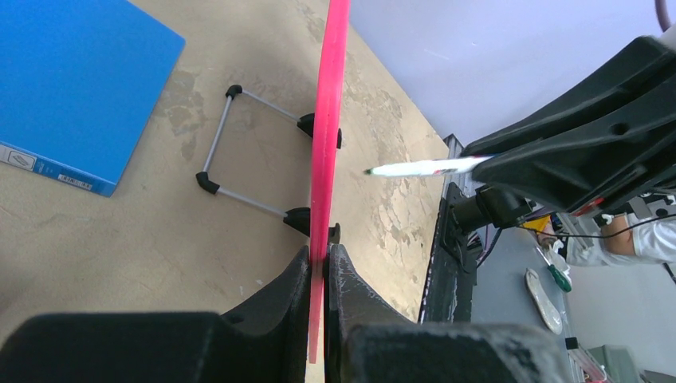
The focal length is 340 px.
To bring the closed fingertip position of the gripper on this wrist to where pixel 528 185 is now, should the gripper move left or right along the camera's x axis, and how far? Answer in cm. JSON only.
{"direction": "right", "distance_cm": 13.1}

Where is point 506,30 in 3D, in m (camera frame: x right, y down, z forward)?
(0.341, -0.342, 0.708)

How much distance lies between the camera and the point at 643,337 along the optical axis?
1.21m

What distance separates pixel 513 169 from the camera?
0.697ft

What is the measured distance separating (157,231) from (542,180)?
0.30 metres

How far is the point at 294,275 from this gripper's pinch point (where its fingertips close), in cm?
4.2

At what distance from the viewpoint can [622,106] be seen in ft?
0.66

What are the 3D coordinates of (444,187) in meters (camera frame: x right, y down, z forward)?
(0.218, -0.015, 0.737)

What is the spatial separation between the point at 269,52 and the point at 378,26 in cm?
38.4

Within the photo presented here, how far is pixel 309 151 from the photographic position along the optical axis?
0.48m

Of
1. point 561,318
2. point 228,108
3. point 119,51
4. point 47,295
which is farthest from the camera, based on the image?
point 561,318

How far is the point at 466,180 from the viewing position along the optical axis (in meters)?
0.82

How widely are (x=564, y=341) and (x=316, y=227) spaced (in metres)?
0.94

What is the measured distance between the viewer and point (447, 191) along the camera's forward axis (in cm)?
73.6

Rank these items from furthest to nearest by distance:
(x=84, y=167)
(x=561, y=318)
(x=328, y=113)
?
(x=561, y=318) > (x=84, y=167) > (x=328, y=113)

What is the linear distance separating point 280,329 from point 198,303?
26.0 cm

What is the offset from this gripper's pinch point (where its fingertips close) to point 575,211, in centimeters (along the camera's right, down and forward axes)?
(16.6, -1.4, 8.2)

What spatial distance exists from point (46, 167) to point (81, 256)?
7.0cm

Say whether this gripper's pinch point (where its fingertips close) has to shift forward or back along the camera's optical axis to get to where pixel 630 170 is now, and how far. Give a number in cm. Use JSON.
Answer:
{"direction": "forward", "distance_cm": 5.3}

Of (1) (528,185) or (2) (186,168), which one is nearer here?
(1) (528,185)

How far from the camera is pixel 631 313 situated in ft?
4.04

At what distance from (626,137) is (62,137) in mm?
373

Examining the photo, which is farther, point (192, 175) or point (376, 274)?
point (376, 274)

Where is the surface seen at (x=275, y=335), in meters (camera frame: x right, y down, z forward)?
(-0.011, 0.023, 0.057)

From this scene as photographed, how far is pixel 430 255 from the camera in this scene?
585 millimetres

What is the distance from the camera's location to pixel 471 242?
0.69 metres
